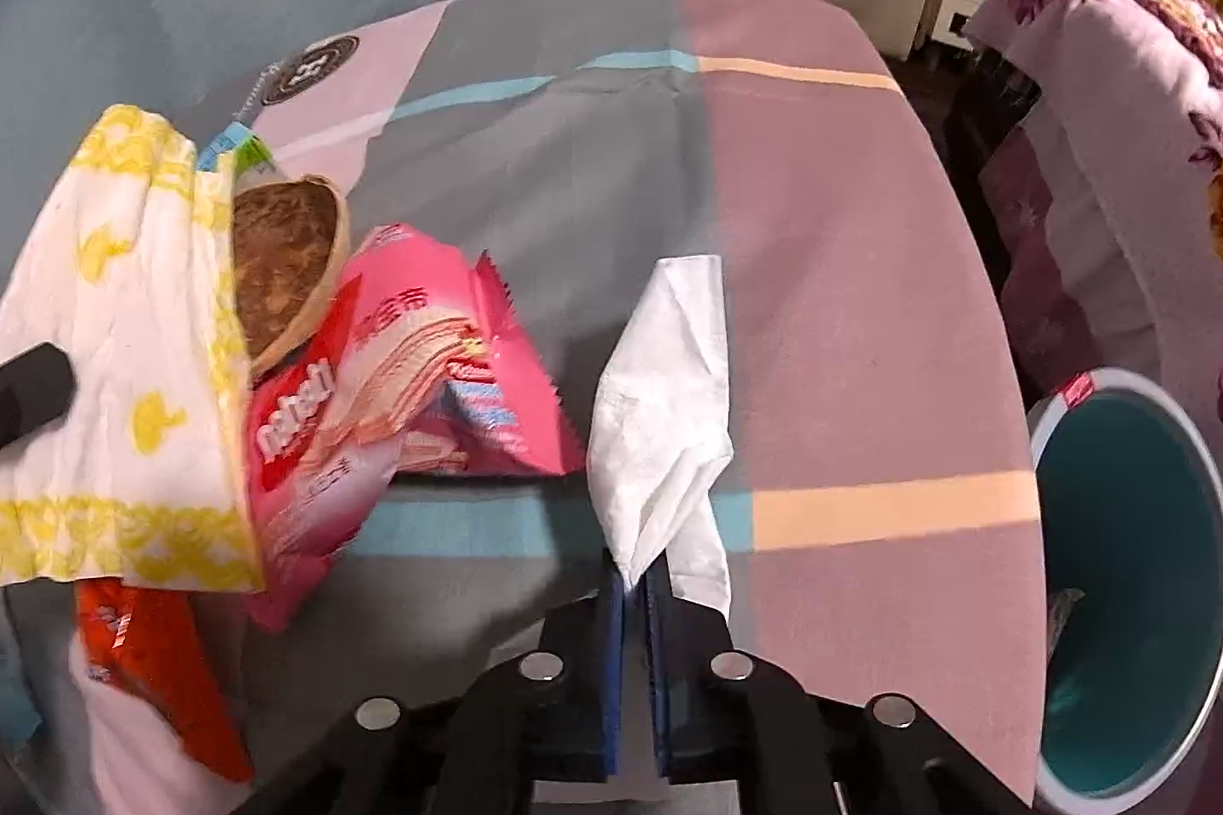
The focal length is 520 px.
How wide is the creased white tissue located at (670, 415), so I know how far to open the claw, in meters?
0.033
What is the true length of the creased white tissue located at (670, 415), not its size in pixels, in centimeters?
6.9
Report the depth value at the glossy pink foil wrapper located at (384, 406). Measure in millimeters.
107
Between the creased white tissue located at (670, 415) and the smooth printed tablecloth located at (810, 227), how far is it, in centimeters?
9.6
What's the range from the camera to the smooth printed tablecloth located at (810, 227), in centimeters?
16.2
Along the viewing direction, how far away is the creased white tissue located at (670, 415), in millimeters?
118
